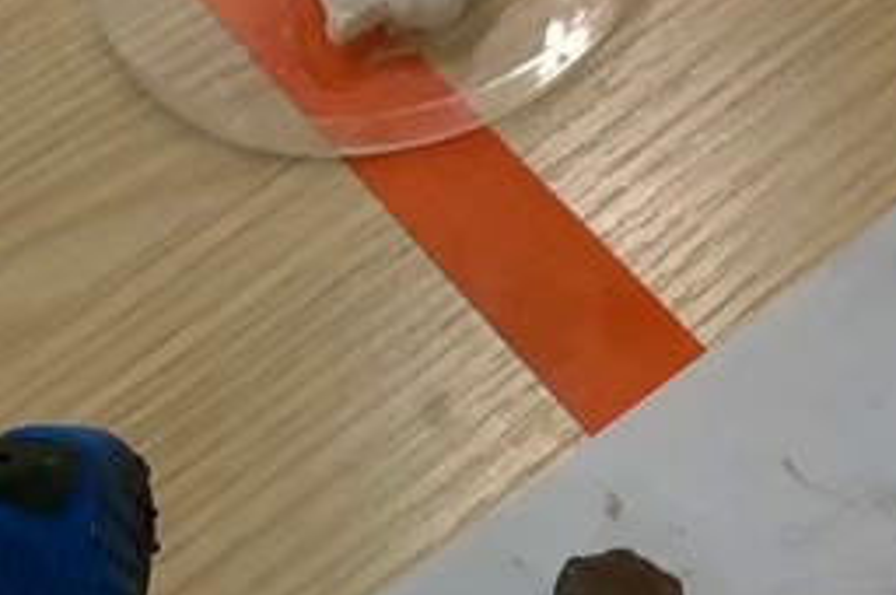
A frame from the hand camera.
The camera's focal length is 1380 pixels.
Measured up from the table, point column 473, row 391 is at 0.0 centimetres.
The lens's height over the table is 16.0 centimetres.
